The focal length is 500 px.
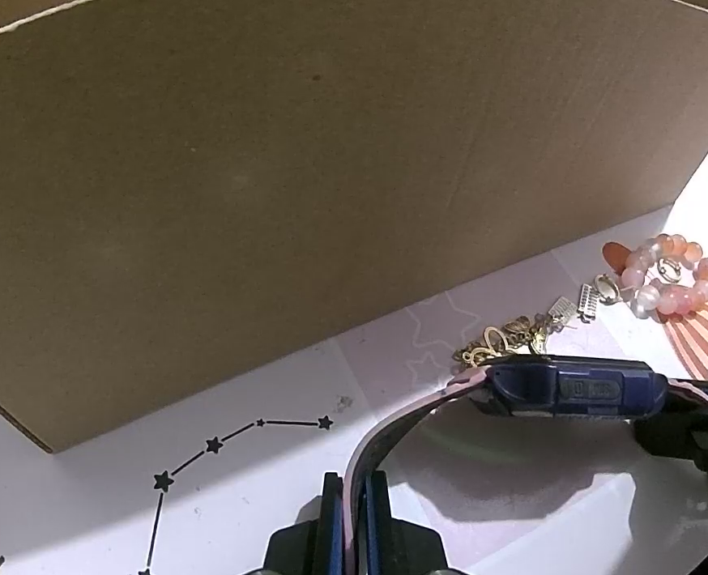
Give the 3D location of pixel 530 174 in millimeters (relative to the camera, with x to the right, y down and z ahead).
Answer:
(49, -33, 132)

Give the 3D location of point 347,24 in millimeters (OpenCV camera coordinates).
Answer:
(-1, -42, 70)

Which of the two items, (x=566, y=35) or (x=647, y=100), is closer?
(x=566, y=35)

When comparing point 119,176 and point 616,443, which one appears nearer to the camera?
point 119,176

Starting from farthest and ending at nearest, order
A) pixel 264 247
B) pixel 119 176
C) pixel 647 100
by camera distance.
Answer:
1. pixel 647 100
2. pixel 264 247
3. pixel 119 176

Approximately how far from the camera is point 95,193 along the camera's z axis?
72 mm

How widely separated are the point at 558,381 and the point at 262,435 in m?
0.08

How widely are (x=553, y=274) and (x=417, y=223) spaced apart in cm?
8.1

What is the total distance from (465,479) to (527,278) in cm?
8.2

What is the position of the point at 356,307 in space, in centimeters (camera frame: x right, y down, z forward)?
(0.1, 0.6, 14.4)

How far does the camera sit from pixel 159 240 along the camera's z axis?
0.09 m

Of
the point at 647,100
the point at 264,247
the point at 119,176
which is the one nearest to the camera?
the point at 119,176

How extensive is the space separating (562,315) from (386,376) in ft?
0.23

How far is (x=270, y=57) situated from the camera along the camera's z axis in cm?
6.9

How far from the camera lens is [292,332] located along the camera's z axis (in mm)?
137

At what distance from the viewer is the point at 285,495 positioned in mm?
121

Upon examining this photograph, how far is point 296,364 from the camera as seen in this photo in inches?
5.73

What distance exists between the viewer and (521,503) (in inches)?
4.90

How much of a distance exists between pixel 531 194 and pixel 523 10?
0.226 ft

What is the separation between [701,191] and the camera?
229 millimetres

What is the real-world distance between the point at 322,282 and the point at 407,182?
3.4 cm

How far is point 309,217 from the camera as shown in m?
0.10

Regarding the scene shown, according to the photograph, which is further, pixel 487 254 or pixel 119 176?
pixel 487 254
